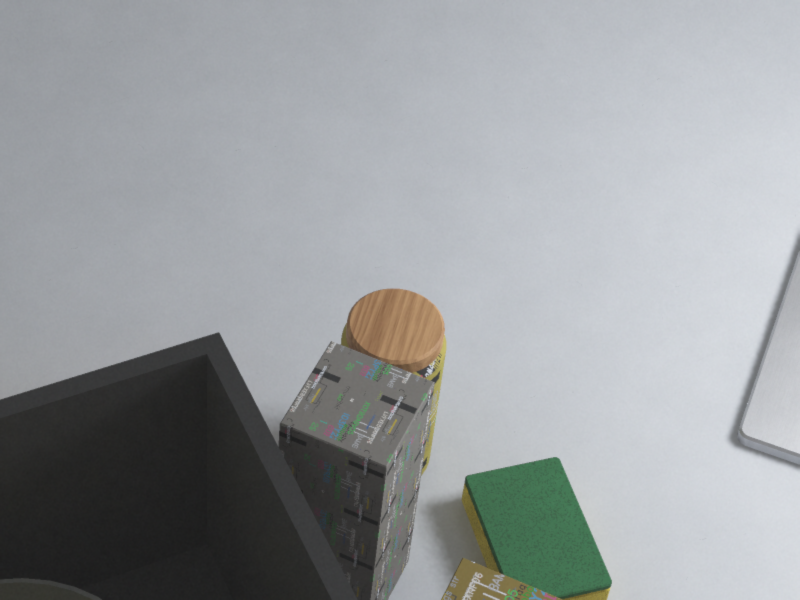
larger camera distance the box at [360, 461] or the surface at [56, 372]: surface at [56, 372]
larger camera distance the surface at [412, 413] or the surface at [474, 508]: surface at [474, 508]
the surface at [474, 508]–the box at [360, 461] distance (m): 0.22
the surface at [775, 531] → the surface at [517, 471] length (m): 0.20
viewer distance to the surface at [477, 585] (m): 1.29
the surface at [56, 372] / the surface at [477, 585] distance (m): 0.38
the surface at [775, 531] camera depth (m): 1.41
